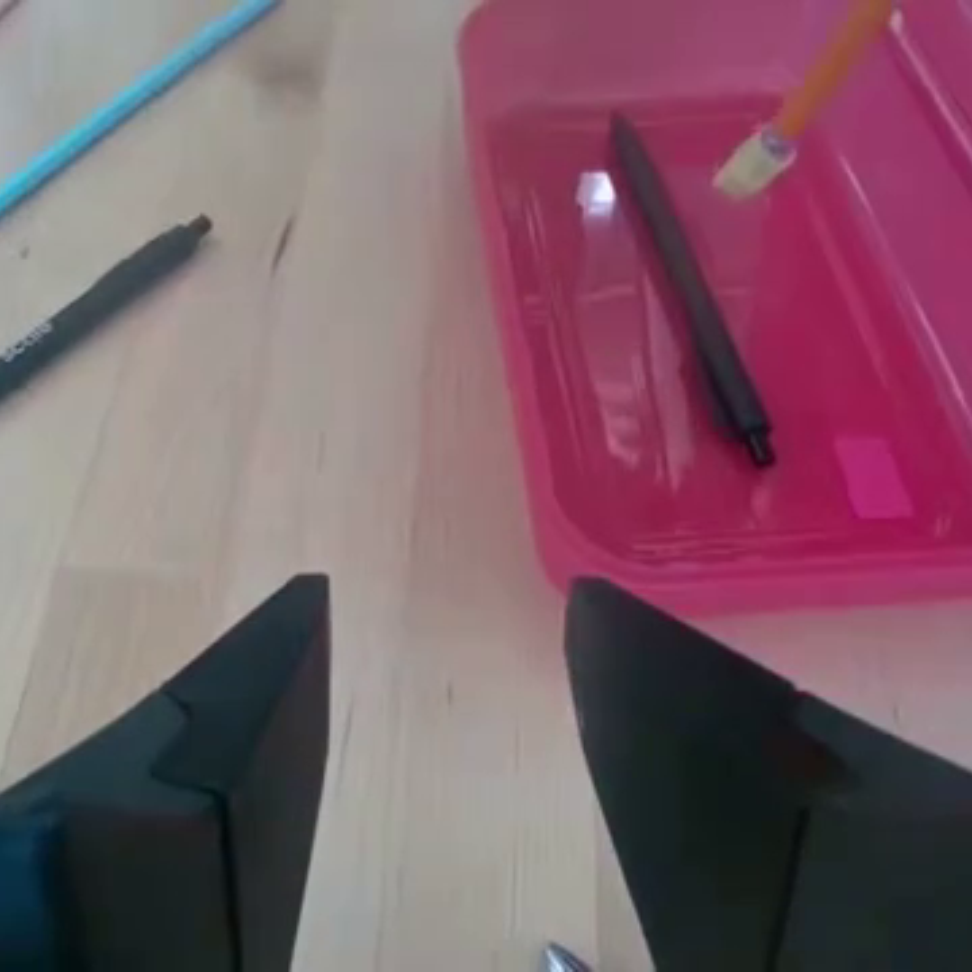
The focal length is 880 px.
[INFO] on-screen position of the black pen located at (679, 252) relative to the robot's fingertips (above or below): Above.
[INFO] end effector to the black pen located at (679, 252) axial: 18.5 centimeters.
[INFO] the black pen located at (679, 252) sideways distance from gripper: Right: 8.5 centimeters.
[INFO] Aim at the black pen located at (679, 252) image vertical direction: Up.
